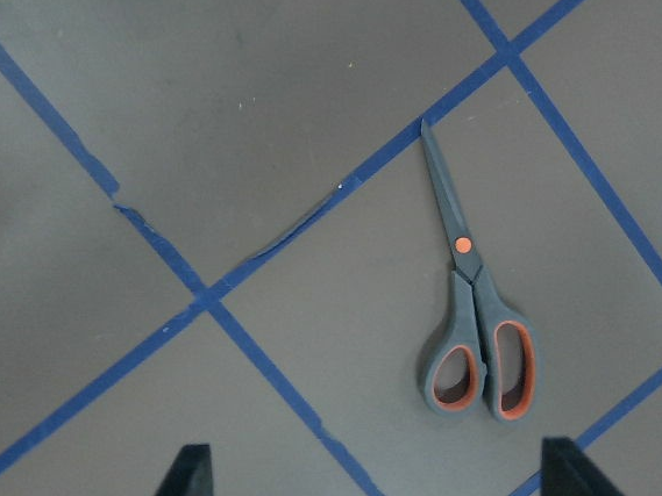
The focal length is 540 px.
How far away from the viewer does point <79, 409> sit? approx. 33.1 cm
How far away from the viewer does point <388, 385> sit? approx. 34.7 cm
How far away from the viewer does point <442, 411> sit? approx. 34.3 cm
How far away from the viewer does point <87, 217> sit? approx. 32.2 cm
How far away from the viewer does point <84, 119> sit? approx. 31.7 cm
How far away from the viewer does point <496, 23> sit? approx. 33.3 cm
